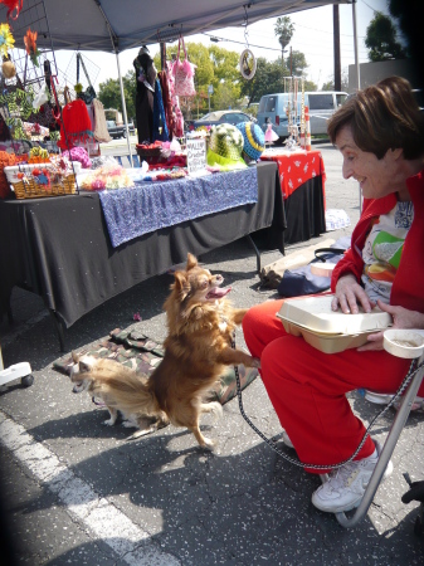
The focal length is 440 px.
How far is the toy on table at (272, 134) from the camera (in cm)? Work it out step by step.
Endpoints: (270, 122), (270, 143)
True span ≈ 32.3 cm
Apparent span = 143 − 122 = 21 px
Depth = focal length × true span / apparent span = 440 × 32.3 / 21 = 676.8 cm
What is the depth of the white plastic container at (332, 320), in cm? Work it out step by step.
Endpoints: (277, 313), (391, 319)
True span ≈ 37.6 cm
Apparent span = √((391 − 277)² + (319 − 313)²) = 114 px
Depth = focal length × true span / apparent span = 440 × 37.6 / 114 = 145.1 cm
